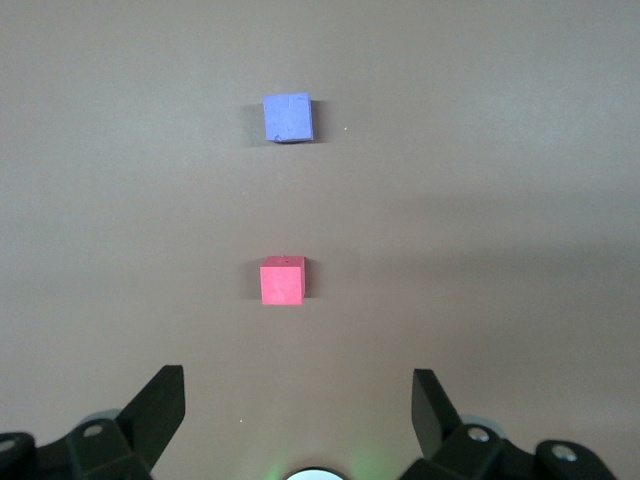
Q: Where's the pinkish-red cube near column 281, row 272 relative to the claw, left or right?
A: left
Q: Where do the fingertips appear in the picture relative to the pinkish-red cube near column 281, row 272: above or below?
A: below
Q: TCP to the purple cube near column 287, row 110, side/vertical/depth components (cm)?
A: 3.8 cm to the left, 20.8 cm up, 36.8 cm forward
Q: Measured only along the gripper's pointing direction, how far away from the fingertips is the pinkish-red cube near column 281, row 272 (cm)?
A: 39.7 cm
